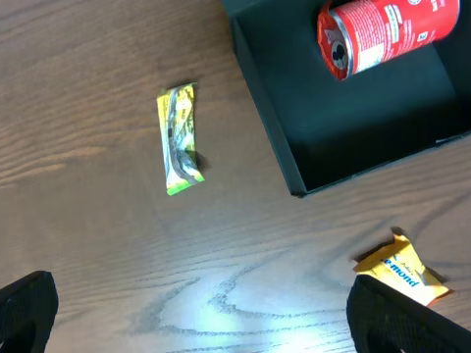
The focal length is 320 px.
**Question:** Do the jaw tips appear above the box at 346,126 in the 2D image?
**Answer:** no

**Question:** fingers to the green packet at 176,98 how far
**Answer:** about 28.3 cm

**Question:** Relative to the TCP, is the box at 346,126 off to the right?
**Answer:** yes

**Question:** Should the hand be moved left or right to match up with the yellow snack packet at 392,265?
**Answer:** right

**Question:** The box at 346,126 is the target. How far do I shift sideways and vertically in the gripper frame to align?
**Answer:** right: 16.1 cm / down: 3.1 cm

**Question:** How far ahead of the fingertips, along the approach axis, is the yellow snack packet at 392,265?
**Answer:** about 17.3 cm

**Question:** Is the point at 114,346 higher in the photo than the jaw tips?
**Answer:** no

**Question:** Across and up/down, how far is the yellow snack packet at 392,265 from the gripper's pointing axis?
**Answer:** right: 19.1 cm / down: 14.4 cm

